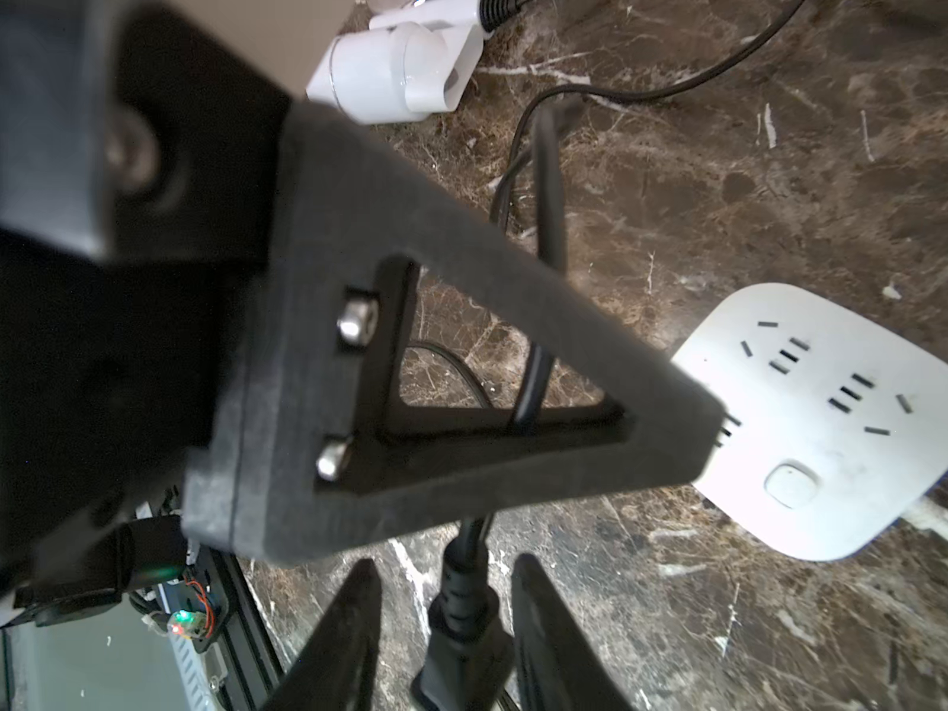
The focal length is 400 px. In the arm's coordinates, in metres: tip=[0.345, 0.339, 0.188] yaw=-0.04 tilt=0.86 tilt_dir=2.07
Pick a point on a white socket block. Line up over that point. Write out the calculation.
White socket block: at (838, 431)
Going straight down, the gripper lands at: (446, 580)
Gap right in the picture ≈ 0.109 m
Gap up in the picture ≈ 0.039 m
Picture right, in the arm's axes = (cos(yaw), sin(yaw)) = (cos(-0.04), sin(-0.04)) = (0.999, -0.040)
Picture up, in the arm's axes = (-sin(yaw), cos(yaw)) = (0.040, 0.999)
Move = gap right × picture right + gap up × picture up = 0.109 × (0.999, -0.040) + 0.039 × (0.040, 0.999) = (0.110, 0.035) m
Target = tip + move = (0.345, 0.339) + (0.110, 0.035) = (0.455, 0.374) m
Distance to move = √(0.110² + 0.035²) = 0.115 m
Lined up before the move (within 0.02 m)? 0.115 ≥ 0.02, so no
